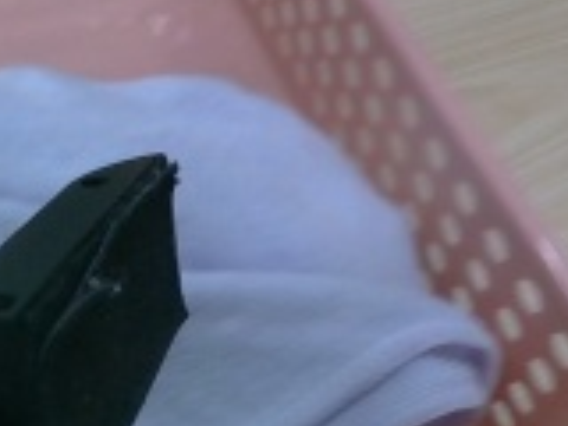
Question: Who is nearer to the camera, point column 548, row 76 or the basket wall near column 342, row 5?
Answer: Should be the basket wall near column 342, row 5.

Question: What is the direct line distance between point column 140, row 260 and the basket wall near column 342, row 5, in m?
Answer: The distance is about 0.167 m.

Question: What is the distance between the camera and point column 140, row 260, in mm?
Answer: I'd say 91 mm.

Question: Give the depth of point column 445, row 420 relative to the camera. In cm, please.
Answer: I'd say 18.2 cm.

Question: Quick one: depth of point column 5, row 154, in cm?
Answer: About 22.8 cm from the camera.

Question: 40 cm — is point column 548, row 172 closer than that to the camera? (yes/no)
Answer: yes

